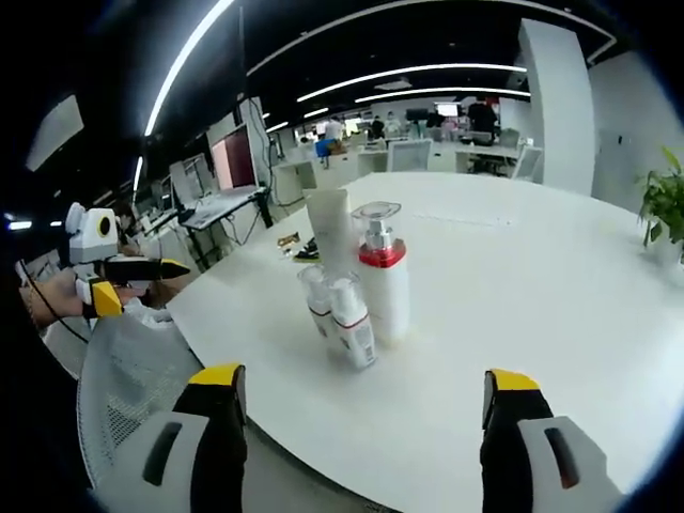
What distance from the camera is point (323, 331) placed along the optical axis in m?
0.24

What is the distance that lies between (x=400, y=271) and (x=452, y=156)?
2.37 meters

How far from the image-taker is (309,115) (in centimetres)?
483.7

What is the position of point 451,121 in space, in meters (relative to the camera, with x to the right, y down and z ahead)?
(2.172, -3.311, 4.027)

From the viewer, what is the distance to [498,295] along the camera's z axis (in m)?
0.29

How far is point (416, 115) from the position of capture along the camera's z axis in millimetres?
4880

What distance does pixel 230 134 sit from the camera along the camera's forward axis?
631mm

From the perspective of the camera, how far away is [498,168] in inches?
101.21

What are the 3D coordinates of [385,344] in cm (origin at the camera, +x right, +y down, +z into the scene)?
(3.6, 9.7, 26.8)

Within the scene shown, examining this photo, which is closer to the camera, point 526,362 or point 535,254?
point 526,362

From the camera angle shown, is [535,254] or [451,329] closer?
[451,329]

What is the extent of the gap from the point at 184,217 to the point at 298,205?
119.63 inches

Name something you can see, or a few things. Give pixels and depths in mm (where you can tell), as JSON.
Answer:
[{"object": "small bottles", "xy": [348, 314], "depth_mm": 194}, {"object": "tube", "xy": [330, 229], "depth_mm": 214}, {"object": "pump bottle", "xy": [382, 283], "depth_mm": 208}, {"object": "mesh office chair", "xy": [128, 374]}]

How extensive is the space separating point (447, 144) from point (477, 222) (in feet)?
8.82

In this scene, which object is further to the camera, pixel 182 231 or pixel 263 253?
pixel 182 231

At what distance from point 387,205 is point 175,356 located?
1.239 ft

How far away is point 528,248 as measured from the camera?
0.38 m

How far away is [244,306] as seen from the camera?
0.39 m
